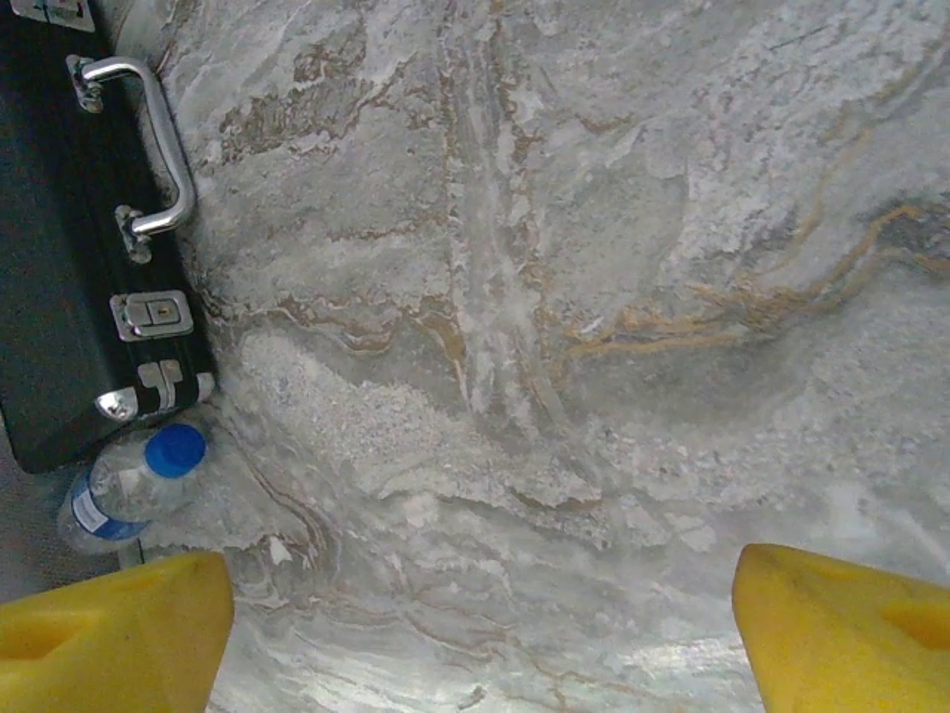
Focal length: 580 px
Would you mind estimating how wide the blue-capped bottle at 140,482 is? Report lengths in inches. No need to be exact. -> 2
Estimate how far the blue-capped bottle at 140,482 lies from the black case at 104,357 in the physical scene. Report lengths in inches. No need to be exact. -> 4
